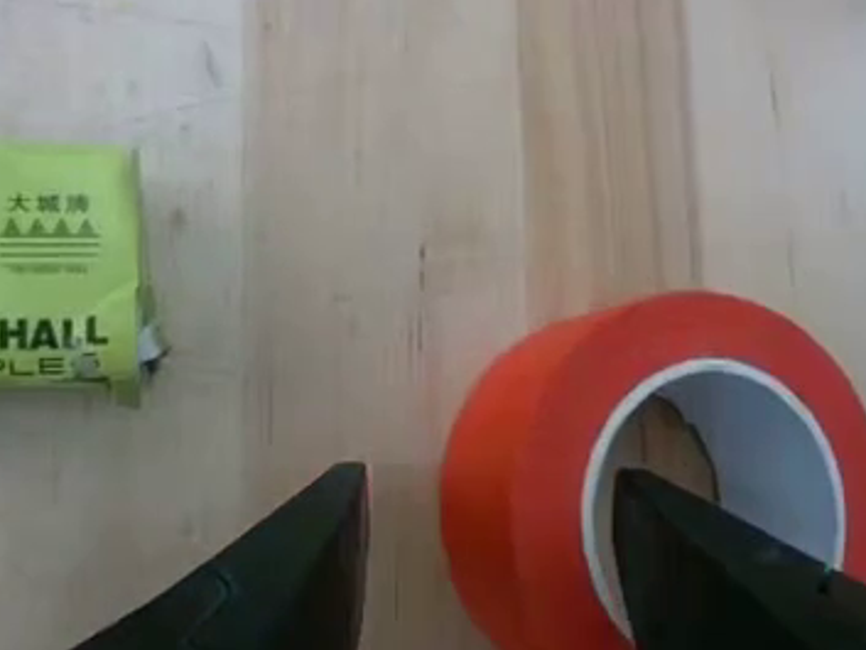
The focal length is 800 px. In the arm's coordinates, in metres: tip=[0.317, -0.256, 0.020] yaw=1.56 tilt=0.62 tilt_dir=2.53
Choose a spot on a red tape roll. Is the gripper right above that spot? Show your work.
Red tape roll: pixel (538, 504)
Going straight down, the gripper lands at: (492, 500)
Gap right in the image ≈ -0.005 m (as if seen from straight overhead; perspective puts the point's pixel right of the landing spot)
Gap up in the image ≈ 0.000 m
Image right, in the arm's axes = (cos(yaw), sin(yaw)) = (cos(1.56), sin(1.56)) = (0.011, 1.000)
Image up, in the arm's axes = (-sin(yaw), cos(yaw)) = (-1.000, 0.011)
Move = gap right × image right + gap up × image up = -0.005 × (0.011, 1.000) + 0.000 × (-1.000, 0.011) = (0.000, -0.005) m
Target = tip + move = (0.317, -0.256) + (0.000, -0.005) = (0.317, -0.261) m
Length of the move = √(0.000² + (-0.005)²) = 0.005 m
Lined up (within 0.02 m)? 0.005 < 0.02, so yes
